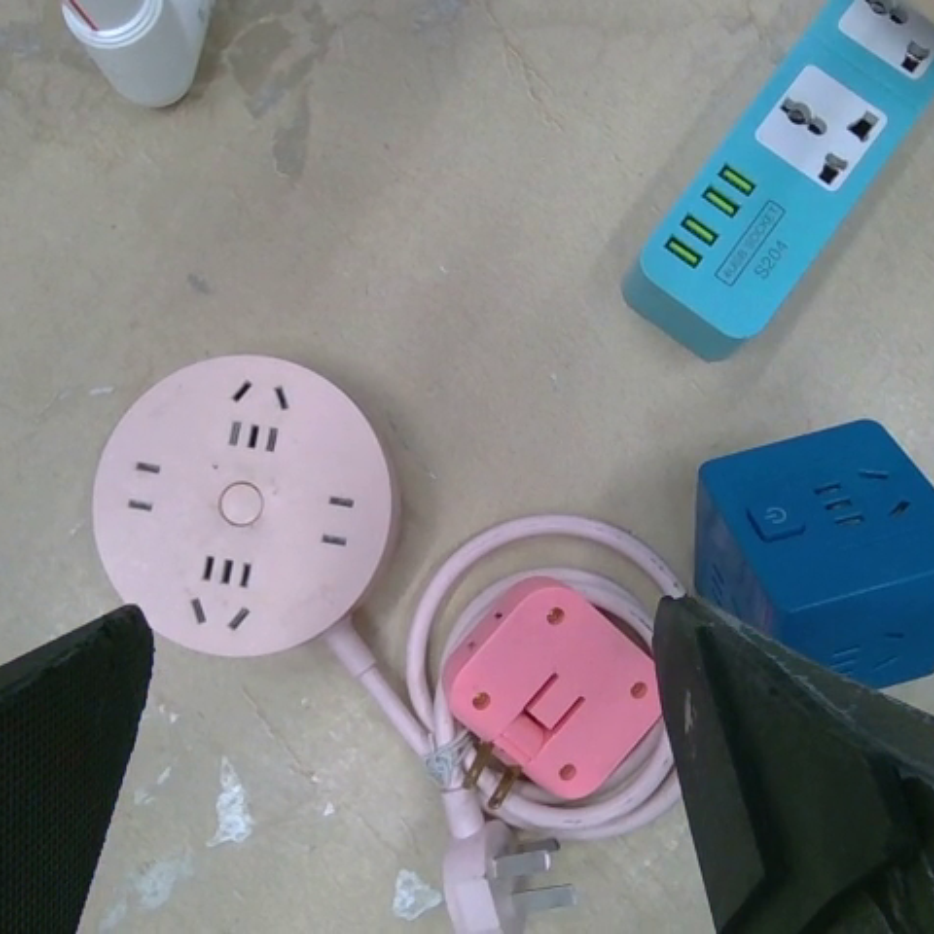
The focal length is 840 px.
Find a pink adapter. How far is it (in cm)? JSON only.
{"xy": [551, 689], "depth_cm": 27.0}
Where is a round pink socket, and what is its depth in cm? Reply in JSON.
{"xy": [242, 501], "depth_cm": 27.6}
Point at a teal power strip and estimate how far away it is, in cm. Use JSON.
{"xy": [740, 238], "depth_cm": 27.8}
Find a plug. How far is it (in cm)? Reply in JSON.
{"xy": [495, 866], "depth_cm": 26.3}
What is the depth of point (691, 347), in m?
0.299
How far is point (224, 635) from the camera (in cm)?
27.1
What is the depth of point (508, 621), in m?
0.266
